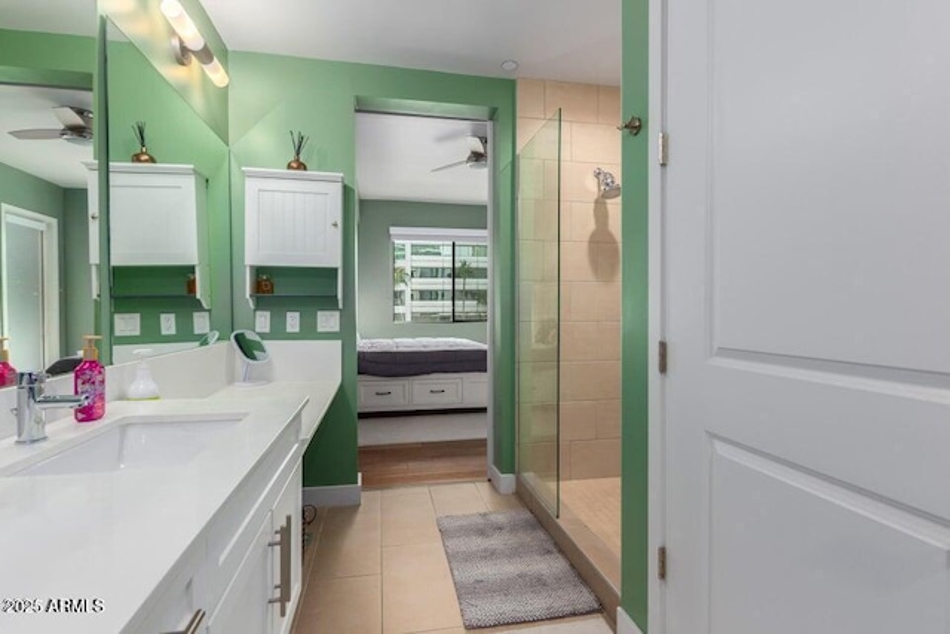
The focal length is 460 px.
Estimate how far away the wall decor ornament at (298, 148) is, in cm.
268.9
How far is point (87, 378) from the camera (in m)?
1.194
